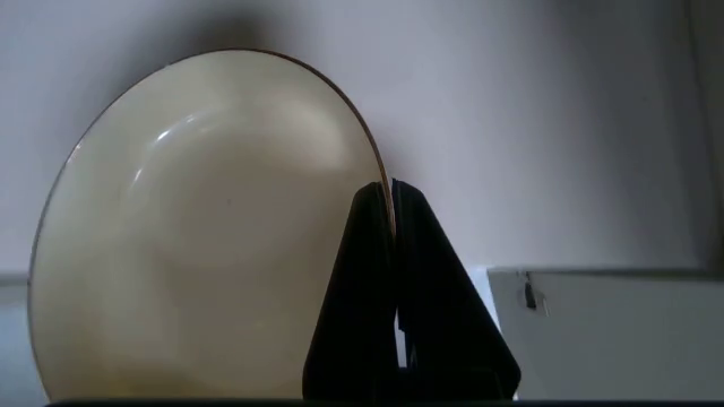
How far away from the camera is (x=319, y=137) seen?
157 mm

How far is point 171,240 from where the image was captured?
17.1cm

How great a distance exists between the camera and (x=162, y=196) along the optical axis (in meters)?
0.173

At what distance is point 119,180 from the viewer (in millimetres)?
170

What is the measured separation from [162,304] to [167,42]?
0.124 m

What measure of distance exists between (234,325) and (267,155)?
0.075m

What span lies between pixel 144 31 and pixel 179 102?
0.045m

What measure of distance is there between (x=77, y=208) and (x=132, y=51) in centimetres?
7.8

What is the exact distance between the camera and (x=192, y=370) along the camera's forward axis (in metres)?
0.153

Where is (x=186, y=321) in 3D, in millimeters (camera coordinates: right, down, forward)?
(-76, 53, 161)

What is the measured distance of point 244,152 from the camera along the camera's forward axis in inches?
6.62

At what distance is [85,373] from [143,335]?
0.023 m

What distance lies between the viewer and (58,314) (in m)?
0.150

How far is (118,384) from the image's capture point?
147mm

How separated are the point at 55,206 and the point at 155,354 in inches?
3.04

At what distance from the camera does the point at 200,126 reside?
17.1 cm

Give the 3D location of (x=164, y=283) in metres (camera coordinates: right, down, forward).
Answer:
(-0.089, 0.037, 0.167)

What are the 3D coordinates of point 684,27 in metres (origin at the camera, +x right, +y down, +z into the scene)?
(0.159, -0.085, 0.181)
